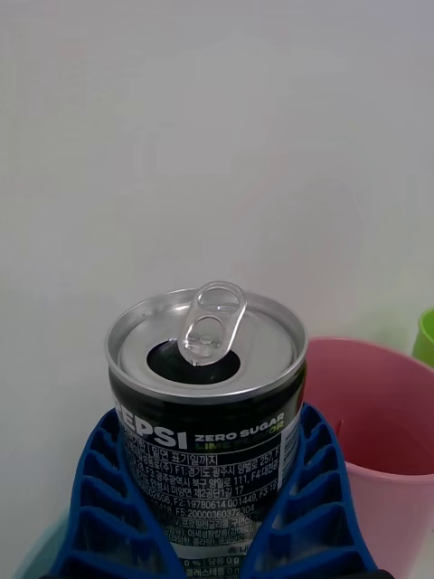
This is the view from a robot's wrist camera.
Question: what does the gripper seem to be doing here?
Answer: it seems to be gripping an opened drink, maybe to drop it in a bin.

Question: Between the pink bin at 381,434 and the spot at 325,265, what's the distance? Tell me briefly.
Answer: About 18.0cm, straight-line.

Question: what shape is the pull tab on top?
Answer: a rounded oval loop

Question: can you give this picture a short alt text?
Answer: blue gripper fingers around an open black pepsi can, with a pink container behind it.

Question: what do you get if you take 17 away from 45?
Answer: 28

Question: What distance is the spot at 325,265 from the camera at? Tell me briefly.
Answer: Estimated at 33.1cm.

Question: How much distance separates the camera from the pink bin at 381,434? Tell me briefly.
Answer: Looks like 35.3cm.

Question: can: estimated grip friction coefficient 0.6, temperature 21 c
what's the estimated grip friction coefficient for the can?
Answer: 0.6

